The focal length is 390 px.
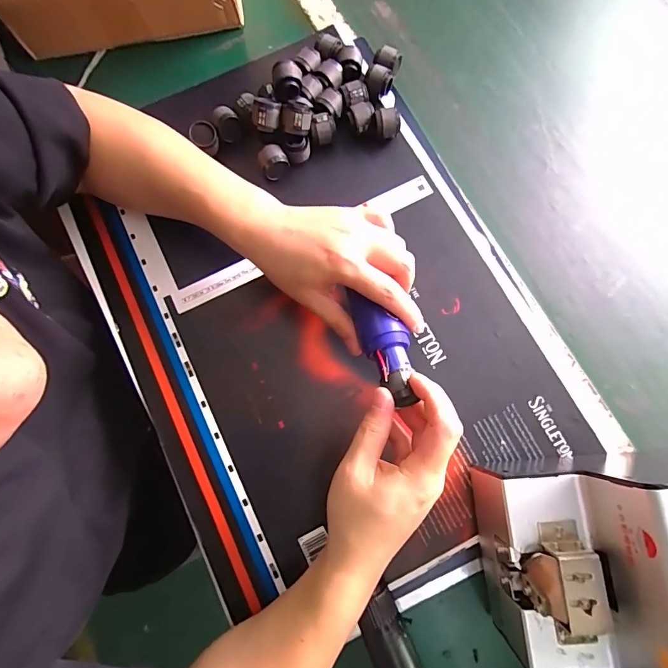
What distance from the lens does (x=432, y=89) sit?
45.3cm

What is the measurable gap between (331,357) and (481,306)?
157 millimetres

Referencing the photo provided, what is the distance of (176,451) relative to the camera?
1.193 ft

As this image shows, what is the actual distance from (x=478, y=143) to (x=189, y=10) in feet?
1.182

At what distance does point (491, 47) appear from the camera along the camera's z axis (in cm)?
47.5

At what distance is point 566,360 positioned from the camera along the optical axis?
374 millimetres

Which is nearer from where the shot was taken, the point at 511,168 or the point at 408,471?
the point at 408,471

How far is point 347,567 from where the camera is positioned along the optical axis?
266 millimetres

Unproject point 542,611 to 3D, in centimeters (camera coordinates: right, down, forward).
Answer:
(13.6, 18.1, 25.2)

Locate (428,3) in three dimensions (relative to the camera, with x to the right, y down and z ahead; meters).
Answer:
(0.121, -0.423, 0.502)

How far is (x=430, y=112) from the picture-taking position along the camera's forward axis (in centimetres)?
45.0

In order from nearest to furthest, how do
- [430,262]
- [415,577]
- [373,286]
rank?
[373,286], [415,577], [430,262]

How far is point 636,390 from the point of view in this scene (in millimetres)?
374

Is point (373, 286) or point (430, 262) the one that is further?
point (430, 262)

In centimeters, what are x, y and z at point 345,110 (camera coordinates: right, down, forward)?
(1.3, -24.0, 41.9)

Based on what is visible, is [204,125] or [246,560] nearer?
[246,560]

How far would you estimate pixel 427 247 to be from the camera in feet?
1.296

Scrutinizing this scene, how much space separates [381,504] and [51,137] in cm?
38.5

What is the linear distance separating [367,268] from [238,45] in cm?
36.9

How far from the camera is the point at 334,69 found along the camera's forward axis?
0.427 m

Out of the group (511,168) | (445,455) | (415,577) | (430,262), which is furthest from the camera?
(511,168)

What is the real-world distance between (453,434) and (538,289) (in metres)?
0.226

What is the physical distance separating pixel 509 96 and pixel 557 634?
517 millimetres
